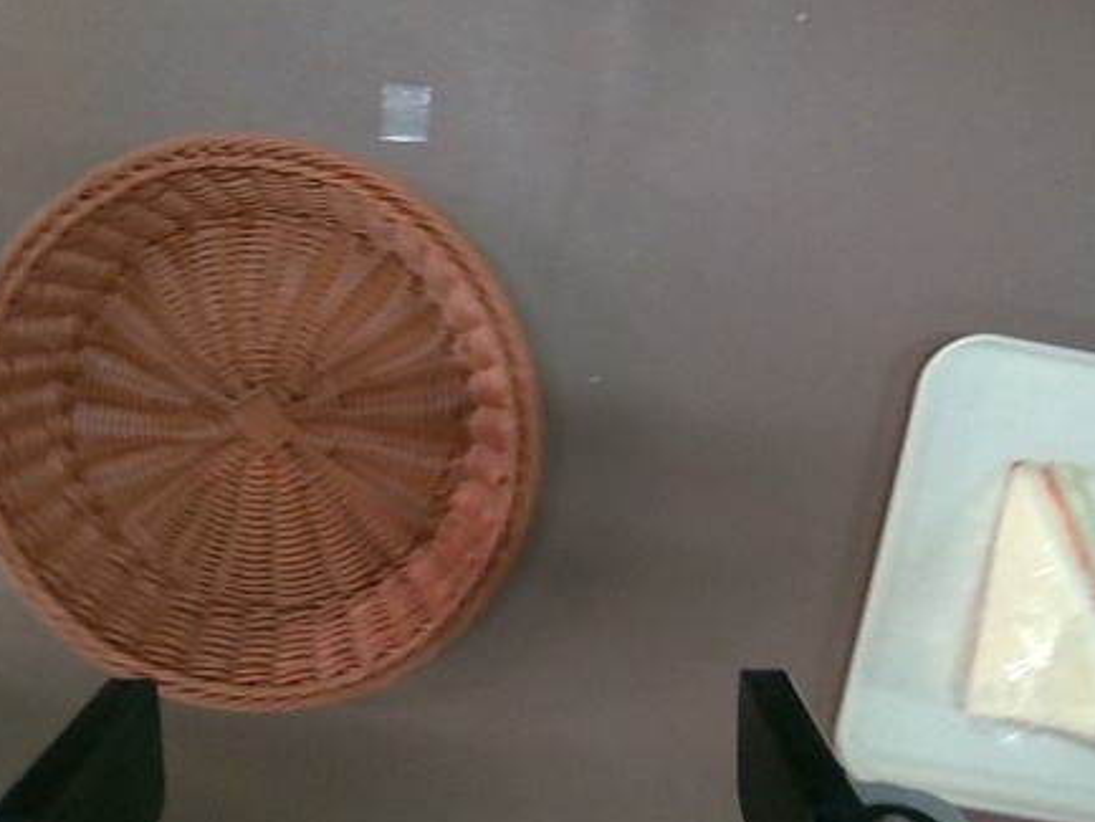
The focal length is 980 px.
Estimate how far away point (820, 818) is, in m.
0.109
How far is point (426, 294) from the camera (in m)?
0.522
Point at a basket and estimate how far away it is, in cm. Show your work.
Location: (251, 403)
Edge pixels: (250, 137), (250, 709)
Apparent span = 709 - 137 = 572 px
Physical span ≈ 29.2 cm
Distance = focal length · physical span / apparent span = 980 · 29.2 / 572 = 50.0 cm
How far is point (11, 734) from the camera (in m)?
0.573
